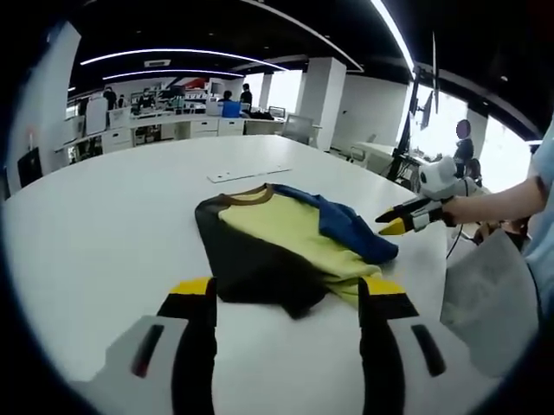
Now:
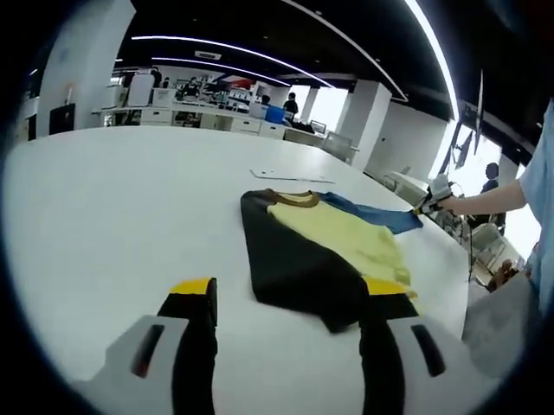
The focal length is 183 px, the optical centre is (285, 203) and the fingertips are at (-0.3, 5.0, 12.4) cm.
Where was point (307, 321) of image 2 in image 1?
[270, 311]
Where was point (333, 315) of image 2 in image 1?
[293, 303]
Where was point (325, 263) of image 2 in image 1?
[277, 257]
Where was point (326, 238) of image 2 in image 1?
[276, 233]
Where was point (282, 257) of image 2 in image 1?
[235, 258]
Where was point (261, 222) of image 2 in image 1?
[215, 228]
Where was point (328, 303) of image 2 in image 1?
[286, 292]
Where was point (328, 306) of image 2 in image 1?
[287, 295]
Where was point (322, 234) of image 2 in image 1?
[272, 230]
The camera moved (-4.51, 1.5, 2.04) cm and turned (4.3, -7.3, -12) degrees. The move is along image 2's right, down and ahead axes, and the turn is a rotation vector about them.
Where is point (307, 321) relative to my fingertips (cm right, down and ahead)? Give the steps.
Match in image 1: (270, 311)
Lens distortion: too large to triangulate
Depth by eye ~ 15.9 cm
Right of the camera ~ 2.3 cm
Down from the camera ~ 12.1 cm
From the fingertips = (right, down, depth) - fingertips = (2.3, 12.1, 15.9) - (-0.3, 5.0, 12.4) = (2.6, 7.1, 3.5) cm
Is that point where the fingertips would close? no
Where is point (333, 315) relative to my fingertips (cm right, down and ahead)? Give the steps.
Match in image 1: (293, 303)
Lens distortion: too large to triangulate
Depth by eye ~ 16.1 cm
Right of the camera ~ 5.1 cm
Down from the camera ~ 11.7 cm
From the fingertips = (right, down, depth) - fingertips = (5.1, 11.7, 16.1) - (-0.3, 5.0, 12.4) = (5.4, 6.7, 3.7) cm
Is that point where the fingertips would close? no
